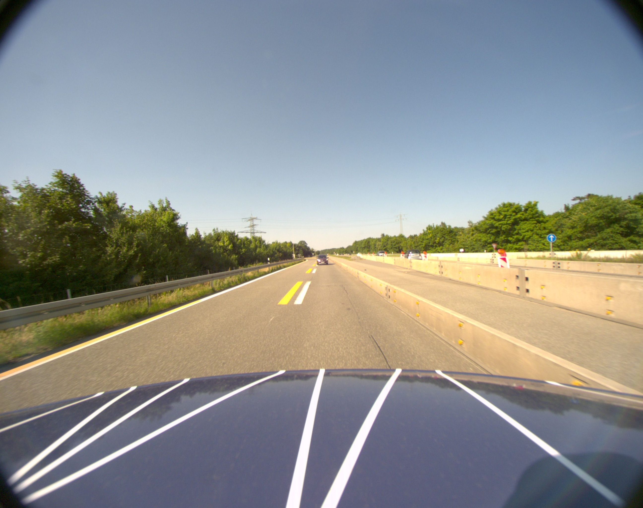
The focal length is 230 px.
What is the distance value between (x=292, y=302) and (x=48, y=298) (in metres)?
8.24

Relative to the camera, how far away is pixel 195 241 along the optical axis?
20479mm

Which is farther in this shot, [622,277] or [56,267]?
[622,277]

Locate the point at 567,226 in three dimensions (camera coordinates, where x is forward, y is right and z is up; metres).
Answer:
(32.69, 35.45, 4.28)

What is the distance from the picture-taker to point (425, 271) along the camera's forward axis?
1518 cm

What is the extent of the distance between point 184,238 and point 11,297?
10542 millimetres

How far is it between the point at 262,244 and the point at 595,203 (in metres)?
46.5

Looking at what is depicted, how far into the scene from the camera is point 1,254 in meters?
6.92

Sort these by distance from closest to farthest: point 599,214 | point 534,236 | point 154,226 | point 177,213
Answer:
point 154,226
point 177,213
point 599,214
point 534,236

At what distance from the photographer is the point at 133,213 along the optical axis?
13891 mm

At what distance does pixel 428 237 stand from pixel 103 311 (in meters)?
61.2

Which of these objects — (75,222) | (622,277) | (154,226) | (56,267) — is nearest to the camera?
(56,267)

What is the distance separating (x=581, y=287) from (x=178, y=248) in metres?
18.7

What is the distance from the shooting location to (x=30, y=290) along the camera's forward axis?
6678 millimetres

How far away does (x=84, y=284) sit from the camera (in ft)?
26.1

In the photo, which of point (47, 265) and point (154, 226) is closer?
point (47, 265)

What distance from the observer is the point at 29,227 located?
7.01m

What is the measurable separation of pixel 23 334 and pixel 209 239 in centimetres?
2366

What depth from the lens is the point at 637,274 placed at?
8770 mm

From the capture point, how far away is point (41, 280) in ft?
23.3

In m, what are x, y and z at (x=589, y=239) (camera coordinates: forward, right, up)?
(28.18, 33.25, 2.16)

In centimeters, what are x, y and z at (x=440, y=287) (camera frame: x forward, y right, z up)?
(993, 518, -136)
